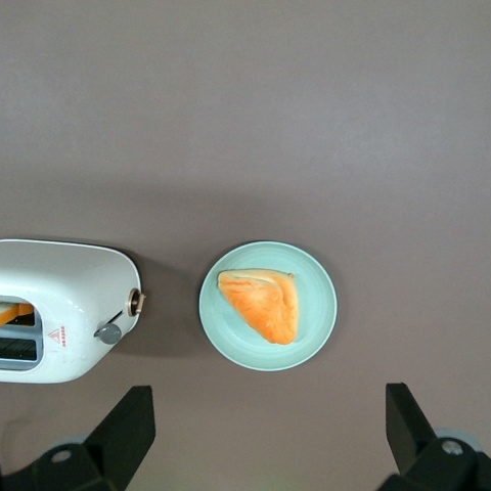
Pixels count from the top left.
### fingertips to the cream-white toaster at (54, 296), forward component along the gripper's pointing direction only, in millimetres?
264 millimetres

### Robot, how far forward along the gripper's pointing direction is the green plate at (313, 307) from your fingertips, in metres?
0.425 metres

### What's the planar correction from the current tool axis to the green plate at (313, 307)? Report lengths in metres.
right: 0.030 metres; down: 0.092 metres

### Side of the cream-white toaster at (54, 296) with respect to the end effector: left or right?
left

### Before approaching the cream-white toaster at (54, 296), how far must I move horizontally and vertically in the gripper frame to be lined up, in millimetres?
left: 255 millimetres; down: 35 millimetres

